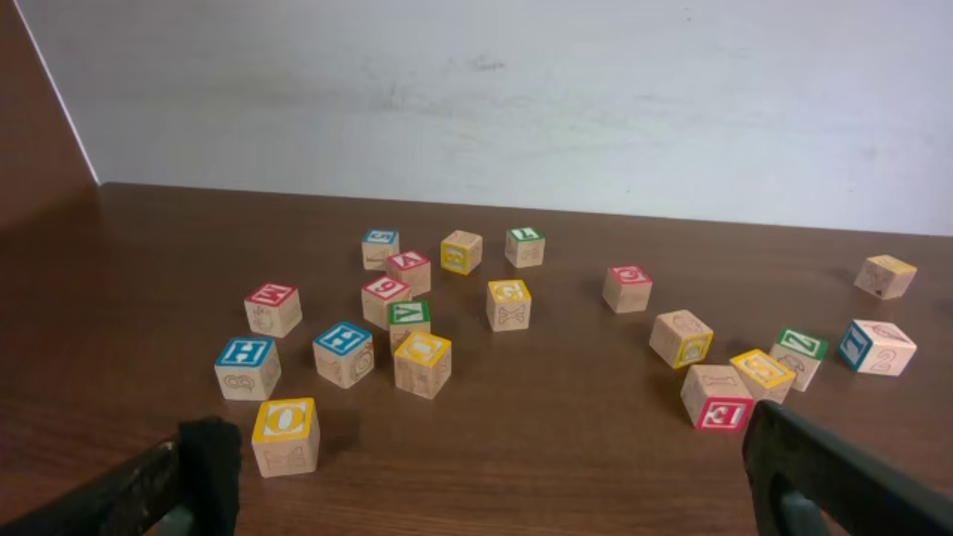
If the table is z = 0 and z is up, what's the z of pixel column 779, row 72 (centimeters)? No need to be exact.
18
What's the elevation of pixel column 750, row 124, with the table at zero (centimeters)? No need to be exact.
12
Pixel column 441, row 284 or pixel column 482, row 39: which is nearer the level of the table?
pixel column 441, row 284
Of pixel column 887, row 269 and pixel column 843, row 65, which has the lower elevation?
pixel column 887, row 269
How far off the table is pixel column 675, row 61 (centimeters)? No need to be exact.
19
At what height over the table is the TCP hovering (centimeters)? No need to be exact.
17
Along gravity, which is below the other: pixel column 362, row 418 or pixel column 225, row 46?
pixel column 362, row 418
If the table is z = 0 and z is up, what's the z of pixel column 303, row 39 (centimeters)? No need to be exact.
19
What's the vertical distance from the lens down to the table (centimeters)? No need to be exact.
25
